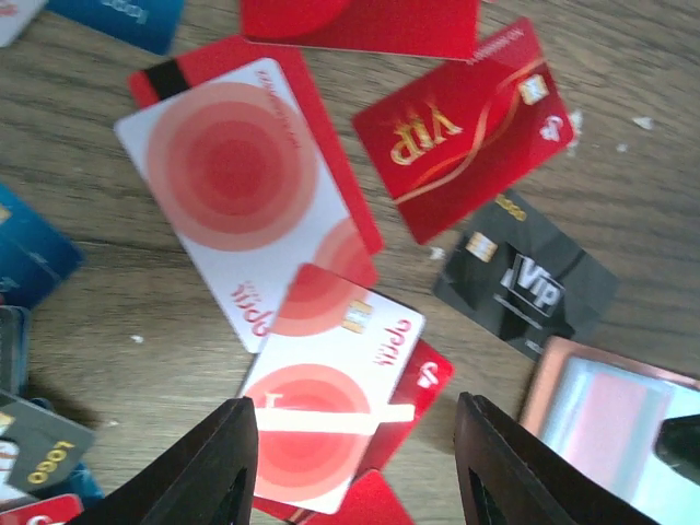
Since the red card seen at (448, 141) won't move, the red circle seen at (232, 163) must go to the right in the image to meet it.
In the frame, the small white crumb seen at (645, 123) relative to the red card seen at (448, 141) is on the right.
